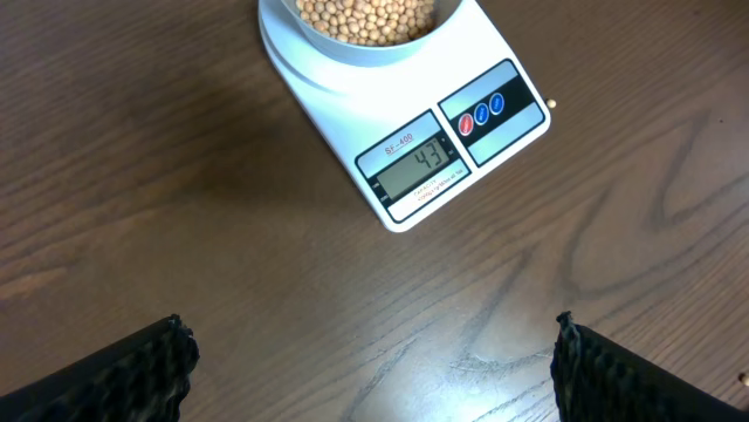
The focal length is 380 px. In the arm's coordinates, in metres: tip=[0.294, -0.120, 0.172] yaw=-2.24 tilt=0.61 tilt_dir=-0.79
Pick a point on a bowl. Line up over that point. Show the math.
Bowl: pixel (365, 56)
Where the gripper would land: (354, 296)
Offset right in the image ≈ 0.003 m
Offset up in the image ≈ 0.140 m
Image right, in the arm's axes = (cos(yaw), sin(yaw)) = (cos(-2.24), sin(-2.24)) = (-0.620, -0.784)
Image up, in the arm's axes = (-sin(yaw), cos(yaw)) = (0.784, -0.620)
Move = offset right × image right + offset up × image up = 0.003 × (-0.620, -0.784) + 0.140 × (0.784, -0.620) = (0.108, -0.089) m
Target = tip + move = (0.294, -0.120) + (0.108, -0.089) = (0.402, -0.209) m
Distance to move = √(0.108² + (-0.089)²) = 0.140 m
Already lined up (within 0.02 m)? 0.140 ≥ 0.02, so no
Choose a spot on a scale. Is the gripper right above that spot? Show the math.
Scale: pixel (425, 118)
Where the gripper would land: (354, 296)
Offset right in the image ≈ 0.048 m
Offset up in the image ≈ 0.125 m
Image right, in the arm's axes = (cos(yaw), sin(yaw)) = (cos(-2.24), sin(-2.24)) = (-0.620, -0.784)
Image up, in the arm's axes = (-sin(yaw), cos(yaw)) = (0.784, -0.620)
Move = offset right × image right + offset up × image up = 0.048 × (-0.620, -0.784) + 0.125 × (0.784, -0.620) = (0.068, -0.115) m
Target = tip + move = (0.294, -0.120) + (0.068, -0.115) = (0.362, -0.235) m
Distance to move = √(0.068² + (-0.115)²) = 0.134 m
Lined up (within 0.02 m)? 0.134 ≥ 0.02, so no
